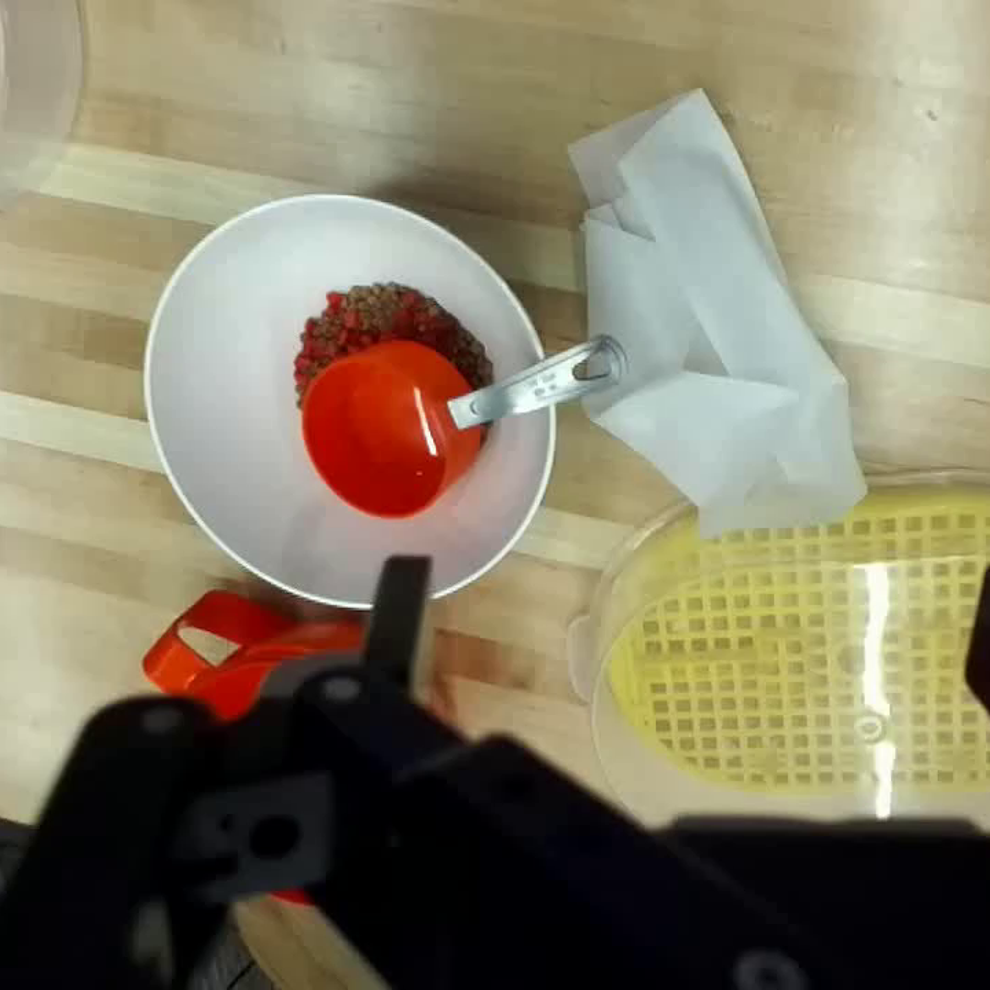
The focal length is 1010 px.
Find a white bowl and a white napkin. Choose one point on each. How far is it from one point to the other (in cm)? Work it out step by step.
White bowl: at (312, 245), depth ≈ 42.6 cm
White napkin: at (728, 400), depth ≈ 43.5 cm
Offset across the image ≈ 18.9 cm
Depth offset = 43.5 − 42.6 = 0.9 cm
Distance = √(offset across the image² + depth offset²) = √(18.9² + 0.9²) = 18.9 cm
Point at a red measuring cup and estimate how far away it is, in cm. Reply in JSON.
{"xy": [398, 417], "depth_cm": 46.3}
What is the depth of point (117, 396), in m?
0.509
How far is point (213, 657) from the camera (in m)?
0.559
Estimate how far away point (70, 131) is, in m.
0.464
